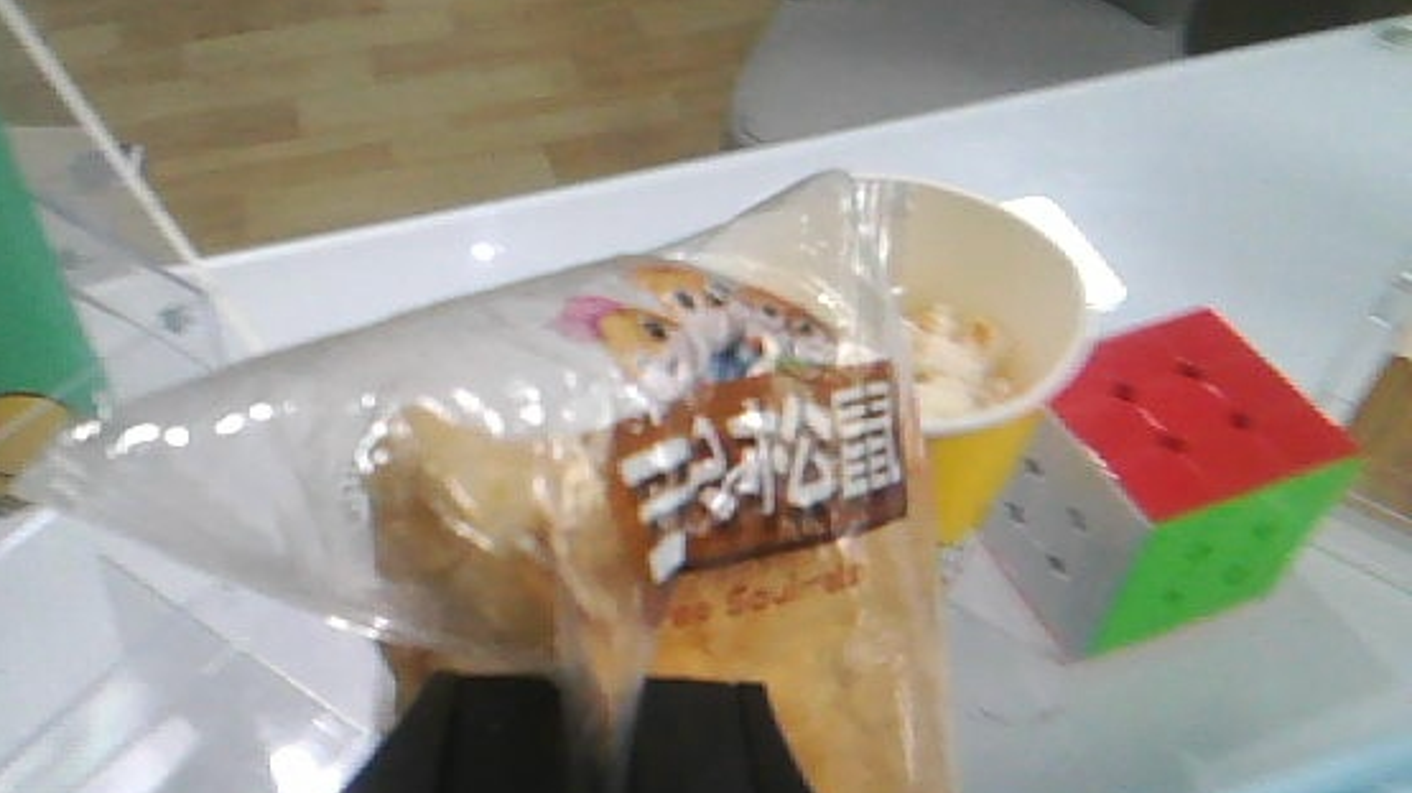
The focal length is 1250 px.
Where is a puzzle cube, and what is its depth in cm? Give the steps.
Pixel: (1183, 470)
Edge pixels: (1043, 619), (1274, 371)
Size in pixels = sqrt((1274 - 1043)^2 + (619 - 371)^2) = 339 px
True size ≈ 12.6 cm
Depth = focal length * true size / size in pixels = 1250 * 12.6 / 339 = 46.5 cm
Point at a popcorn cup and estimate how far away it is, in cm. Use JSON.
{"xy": [972, 258], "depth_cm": 40.4}
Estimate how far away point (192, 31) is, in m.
2.48
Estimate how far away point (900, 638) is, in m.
0.14
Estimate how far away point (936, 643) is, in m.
0.15
